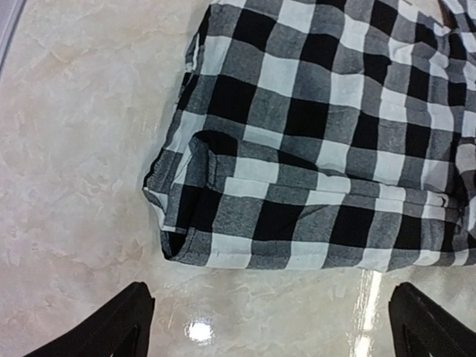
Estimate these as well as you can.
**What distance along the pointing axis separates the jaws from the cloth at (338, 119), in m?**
0.22 m.

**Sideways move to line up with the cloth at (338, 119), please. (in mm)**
68 mm to the right.

